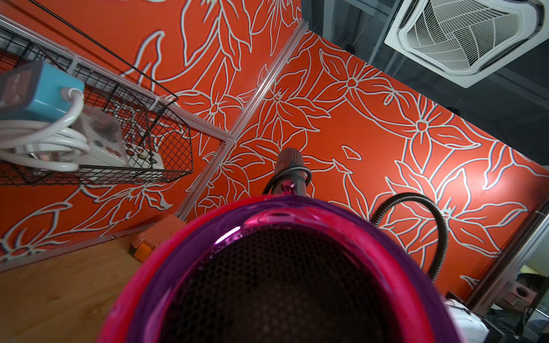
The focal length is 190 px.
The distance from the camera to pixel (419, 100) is 67 cm.
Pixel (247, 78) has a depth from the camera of 69 cm.
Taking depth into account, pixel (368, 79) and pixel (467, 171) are 44 cm apart.
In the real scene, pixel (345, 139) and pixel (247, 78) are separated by 42 cm, point to point.
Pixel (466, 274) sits 65 cm from the camera.
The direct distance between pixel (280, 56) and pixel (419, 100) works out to 53 cm.
